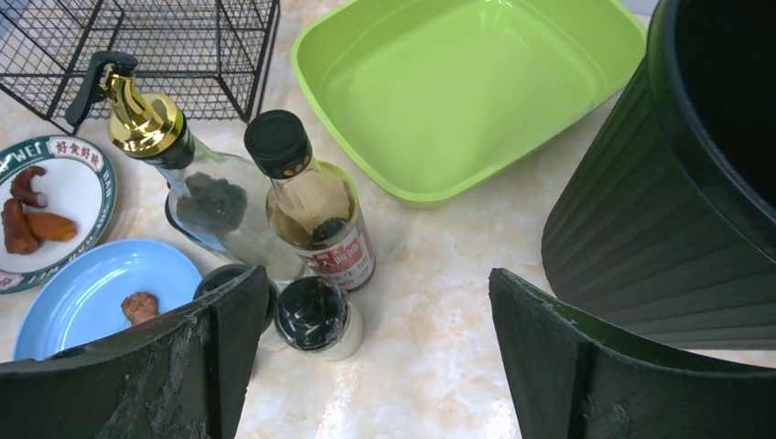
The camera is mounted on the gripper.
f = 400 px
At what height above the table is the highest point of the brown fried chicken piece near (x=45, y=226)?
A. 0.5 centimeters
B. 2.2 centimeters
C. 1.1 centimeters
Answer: B
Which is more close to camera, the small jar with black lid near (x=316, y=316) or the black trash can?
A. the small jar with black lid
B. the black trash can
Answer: B
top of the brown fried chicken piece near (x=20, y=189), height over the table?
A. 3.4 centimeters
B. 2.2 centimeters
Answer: B
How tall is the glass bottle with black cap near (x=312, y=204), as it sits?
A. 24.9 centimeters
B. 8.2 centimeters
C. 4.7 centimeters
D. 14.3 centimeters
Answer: A
